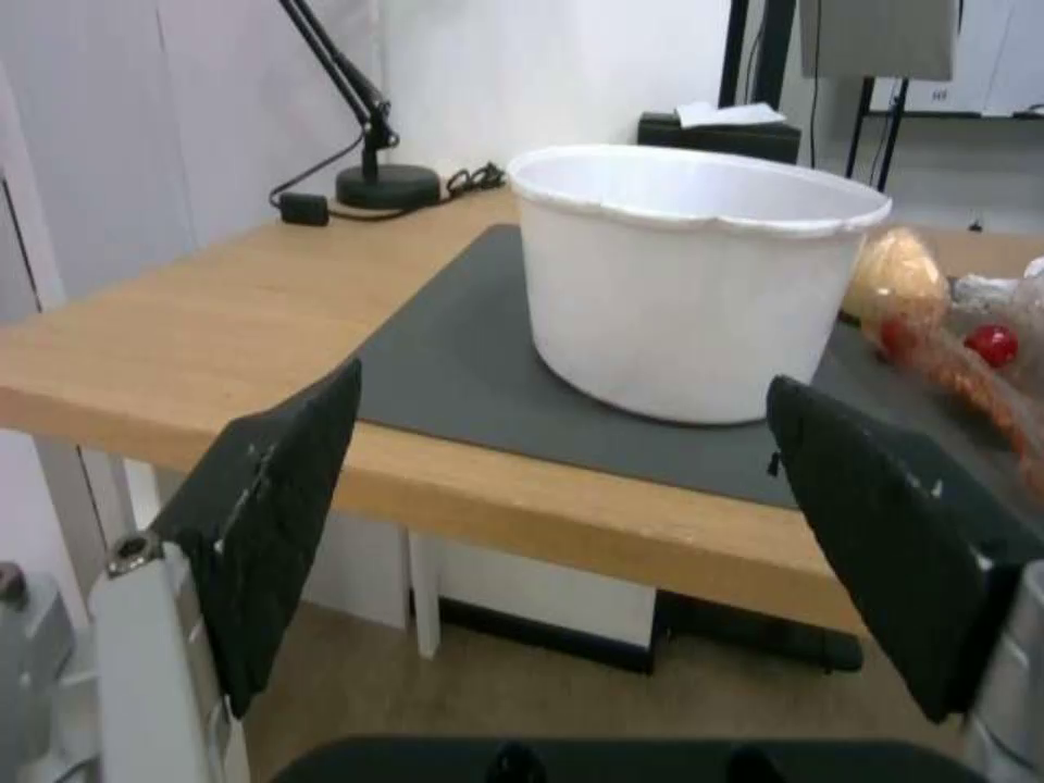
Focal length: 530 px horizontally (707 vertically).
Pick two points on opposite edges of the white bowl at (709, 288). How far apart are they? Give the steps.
Physical size ≈ 17.5 cm
Edge pixels: (526, 264), (837, 306)
Size in the image = √((837 - 526)² + (306 - 264)²) = 314 px
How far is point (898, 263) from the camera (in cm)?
40.9
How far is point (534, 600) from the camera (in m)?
1.18
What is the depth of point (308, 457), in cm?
10.1
